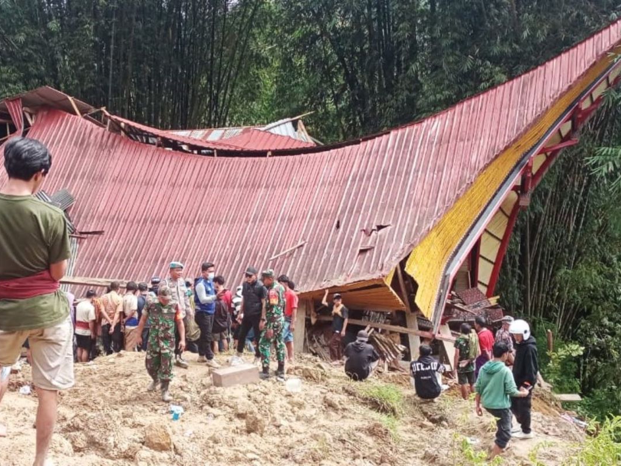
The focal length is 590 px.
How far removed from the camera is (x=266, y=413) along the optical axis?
4997 millimetres

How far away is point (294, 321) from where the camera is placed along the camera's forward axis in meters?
8.75

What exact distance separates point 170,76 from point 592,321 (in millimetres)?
14738

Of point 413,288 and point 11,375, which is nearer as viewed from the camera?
point 11,375

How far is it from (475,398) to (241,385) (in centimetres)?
255

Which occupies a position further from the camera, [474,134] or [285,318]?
[474,134]

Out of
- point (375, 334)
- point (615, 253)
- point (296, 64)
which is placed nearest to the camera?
point (375, 334)

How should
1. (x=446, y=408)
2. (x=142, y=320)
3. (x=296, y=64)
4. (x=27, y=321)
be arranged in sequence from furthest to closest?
(x=296, y=64), (x=446, y=408), (x=142, y=320), (x=27, y=321)

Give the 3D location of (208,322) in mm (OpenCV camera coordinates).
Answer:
(-1139, 999, 6632)

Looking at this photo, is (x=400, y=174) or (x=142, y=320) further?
(x=400, y=174)

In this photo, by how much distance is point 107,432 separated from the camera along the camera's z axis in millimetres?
4060

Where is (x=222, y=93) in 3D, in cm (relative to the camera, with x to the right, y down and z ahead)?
(-328, -520, 2212)

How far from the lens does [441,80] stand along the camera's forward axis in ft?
45.0

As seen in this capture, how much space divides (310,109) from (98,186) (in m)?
8.98

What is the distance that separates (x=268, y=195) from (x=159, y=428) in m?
7.24

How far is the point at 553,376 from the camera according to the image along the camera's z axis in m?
11.6

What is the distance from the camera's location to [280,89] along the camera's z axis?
19.8 metres

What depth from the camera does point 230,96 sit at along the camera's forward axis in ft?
70.0

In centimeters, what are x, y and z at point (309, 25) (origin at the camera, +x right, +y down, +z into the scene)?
(-3, -597, 1702)

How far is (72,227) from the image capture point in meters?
11.3

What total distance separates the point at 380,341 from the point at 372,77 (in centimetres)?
990

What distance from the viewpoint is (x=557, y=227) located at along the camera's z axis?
13548 millimetres

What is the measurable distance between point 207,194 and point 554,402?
7039 mm
